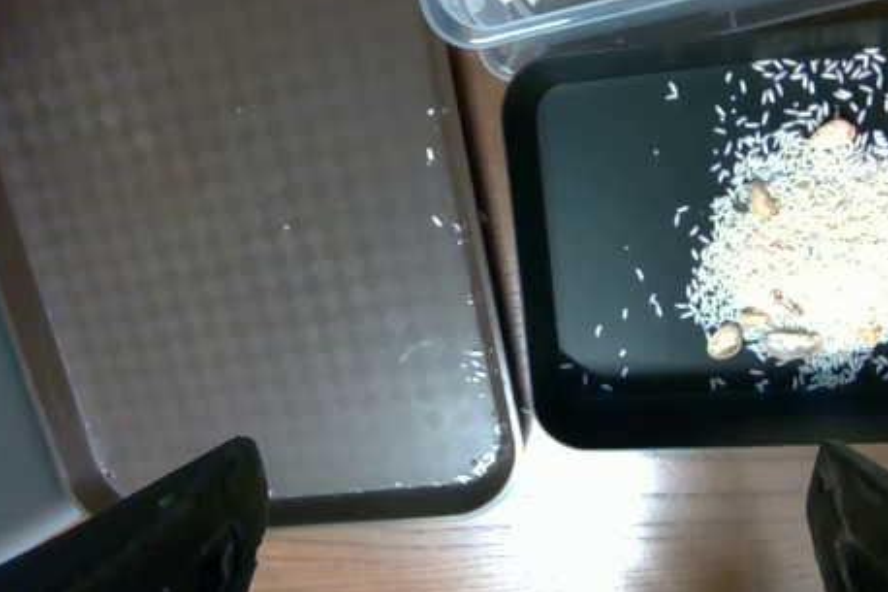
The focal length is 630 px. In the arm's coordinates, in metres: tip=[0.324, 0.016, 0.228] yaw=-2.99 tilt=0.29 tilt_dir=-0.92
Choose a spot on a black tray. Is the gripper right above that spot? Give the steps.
Black tray: pixel (598, 191)
Spot straight below the gripper: (596, 252)
Gap right in the image ≈ 0.001 m
Gap up in the image ≈ 0.031 m
Image right, in the arm's axes = (cos(yaw), sin(yaw)) = (cos(-2.99), sin(-2.99)) = (-0.989, -0.151)
Image up, in the arm's axes = (-sin(yaw), cos(yaw)) = (0.151, -0.989)
Move = gap right × image right + gap up × image up = 0.001 × (-0.989, -0.151) + 0.031 × (0.151, -0.989) = (0.004, -0.031) m
Target = tip + move = (0.324, 0.016) + (0.004, -0.031) = (0.328, -0.015) m
Length of the move = √(0.004² + (-0.031)²) = 0.031 m
Lined up (within 0.02 m)? 0.031 ≥ 0.02, so no
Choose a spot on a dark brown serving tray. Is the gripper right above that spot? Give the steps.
Dark brown serving tray: pixel (183, 70)
Spot straight below the gripper: (596, 252)
Gap right in the image ≈ -0.224 m
Gap up in the image ≈ 0.094 m
Image right, in the arm's axes = (cos(yaw), sin(yaw)) = (cos(-2.99), sin(-2.99)) = (-0.989, -0.151)
Image up, in the arm's axes = (-sin(yaw), cos(yaw)) = (0.151, -0.989)
Move = gap right × image right + gap up × image up = -0.224 × (-0.989, -0.151) + 0.094 × (0.151, -0.989) = (0.236, -0.059) m
Target = tip + move = (0.324, 0.016) + (0.236, -0.059) = (0.560, -0.043) m
Length of the move = √(0.236² + (-0.059)²) = 0.243 m
Lined up (within 0.02 m)? 0.243 ≥ 0.02, so no
